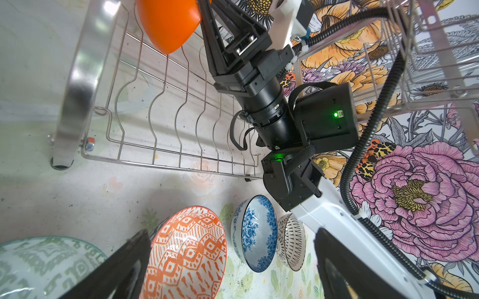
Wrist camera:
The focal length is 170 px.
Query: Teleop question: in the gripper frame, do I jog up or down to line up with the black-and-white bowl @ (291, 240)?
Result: down
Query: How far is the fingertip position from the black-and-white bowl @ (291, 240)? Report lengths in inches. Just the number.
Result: 16.5
